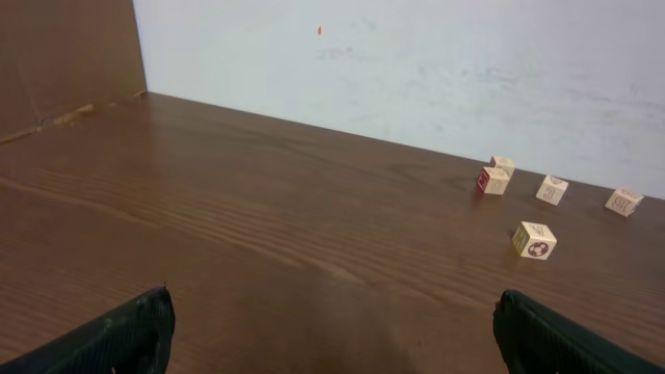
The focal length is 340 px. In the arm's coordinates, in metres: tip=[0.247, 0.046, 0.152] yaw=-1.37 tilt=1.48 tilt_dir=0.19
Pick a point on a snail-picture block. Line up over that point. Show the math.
Snail-picture block: pixel (534, 240)
Spot straight below the gripper: below the picture
Gap right in the picture ≈ 0.241 m
Gap up in the picture ≈ 0.226 m
Picture right, in the arm's axes = (cos(yaw), sin(yaw)) = (cos(-1.37), sin(-1.37)) = (0.199, -0.980)
Picture up, in the arm's axes = (-sin(yaw), cos(yaw)) = (0.980, 0.199)
Move = gap right × picture right + gap up × picture up = 0.241 × (0.199, -0.980) + 0.226 × (0.980, 0.199) = (0.269, -0.191) m
Target = tip + move = (0.247, 0.046) + (0.269, -0.191) = (0.516, -0.145) m
Length of the move = √(0.269² + (-0.191)²) = 0.330 m
Lined up before moving (within 0.02 m)? 0.330 ≥ 0.02, so no
